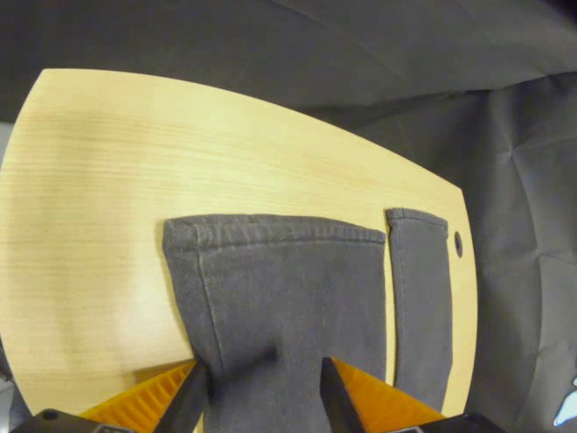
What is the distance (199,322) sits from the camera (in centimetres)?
16.2

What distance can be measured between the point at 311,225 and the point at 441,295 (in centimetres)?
33.8

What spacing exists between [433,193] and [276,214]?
1.391ft

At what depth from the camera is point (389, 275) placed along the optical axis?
0.328m

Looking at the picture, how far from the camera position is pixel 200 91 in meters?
0.220

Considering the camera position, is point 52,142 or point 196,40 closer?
point 52,142

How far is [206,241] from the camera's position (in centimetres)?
18.2

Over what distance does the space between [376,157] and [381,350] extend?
294mm

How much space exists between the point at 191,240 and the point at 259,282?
63 millimetres

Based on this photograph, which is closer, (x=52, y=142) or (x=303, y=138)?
(x=52, y=142)

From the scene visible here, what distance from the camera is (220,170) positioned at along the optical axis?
211 millimetres

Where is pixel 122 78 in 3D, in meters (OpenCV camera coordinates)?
(-0.129, -0.134, 0.173)

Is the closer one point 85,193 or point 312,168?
point 85,193

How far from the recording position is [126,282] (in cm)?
14.3

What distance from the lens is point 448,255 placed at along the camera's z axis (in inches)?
19.83

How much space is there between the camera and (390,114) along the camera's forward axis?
1.181 m

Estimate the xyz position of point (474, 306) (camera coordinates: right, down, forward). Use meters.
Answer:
(0.526, 0.263, 0.617)

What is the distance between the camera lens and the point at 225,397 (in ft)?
0.497

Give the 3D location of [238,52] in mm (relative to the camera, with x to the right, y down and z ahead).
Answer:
(-133, -562, 691)

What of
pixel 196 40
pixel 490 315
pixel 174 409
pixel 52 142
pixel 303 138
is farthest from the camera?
pixel 490 315

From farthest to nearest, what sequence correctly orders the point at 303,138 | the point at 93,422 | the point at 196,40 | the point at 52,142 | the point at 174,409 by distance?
the point at 196,40, the point at 303,138, the point at 52,142, the point at 174,409, the point at 93,422

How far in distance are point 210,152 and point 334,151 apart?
161 mm

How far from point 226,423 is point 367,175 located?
0.342m
